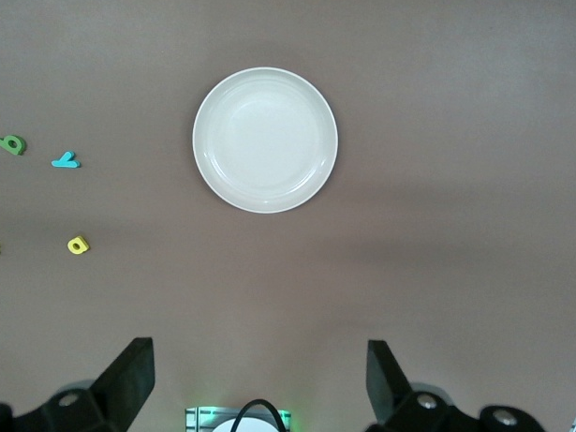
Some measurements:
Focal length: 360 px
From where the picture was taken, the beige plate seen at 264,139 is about 513 millimetres away.
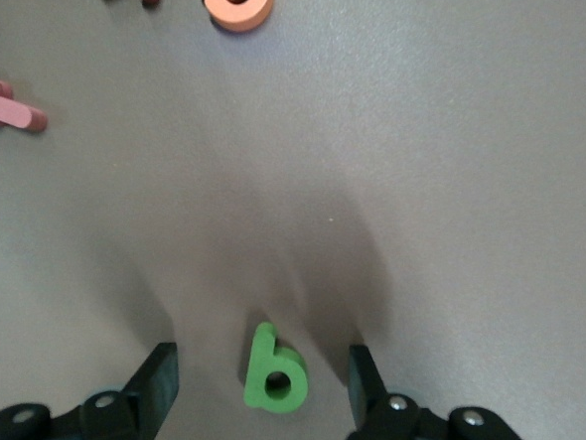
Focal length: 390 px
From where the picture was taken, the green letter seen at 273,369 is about 147 millimetres away.
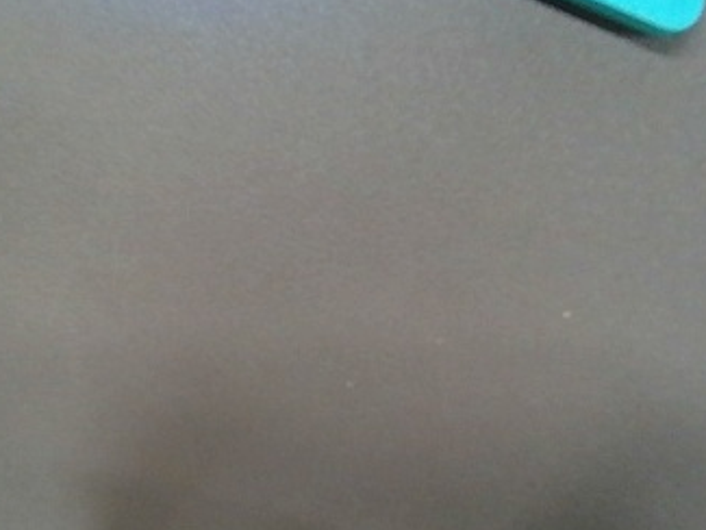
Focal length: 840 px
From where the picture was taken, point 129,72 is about 145 millimetres away.
